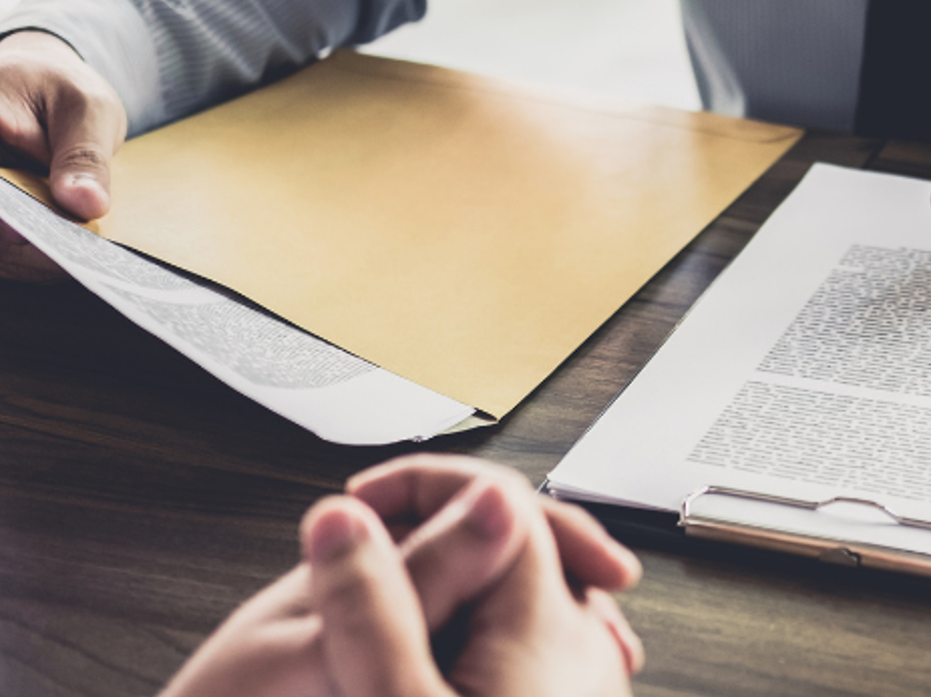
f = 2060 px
Prompt: camera to pixel (491,231) distance pls
Response: 81.8 centimetres.

Prompt: For this image, determine the depth of the white paper document at (214,322).
Response: 71.6 centimetres.

Prompt: what is distance of pixel (909,258) to the camera
Response: 79.9 centimetres.

